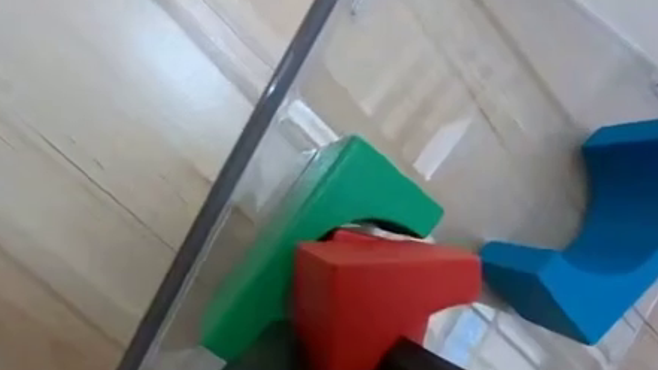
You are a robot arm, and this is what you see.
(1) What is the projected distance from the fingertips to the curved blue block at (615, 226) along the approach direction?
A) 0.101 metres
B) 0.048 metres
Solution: B) 0.048 metres
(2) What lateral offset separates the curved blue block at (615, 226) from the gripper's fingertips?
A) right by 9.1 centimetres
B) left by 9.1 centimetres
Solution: A) right by 9.1 centimetres
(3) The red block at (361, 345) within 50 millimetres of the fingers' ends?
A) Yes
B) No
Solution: A) Yes
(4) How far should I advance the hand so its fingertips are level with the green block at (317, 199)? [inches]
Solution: 0.6 inches.
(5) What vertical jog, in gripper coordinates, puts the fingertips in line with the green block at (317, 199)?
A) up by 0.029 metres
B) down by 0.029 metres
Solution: A) up by 0.029 metres
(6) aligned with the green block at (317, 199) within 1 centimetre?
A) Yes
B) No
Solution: B) No
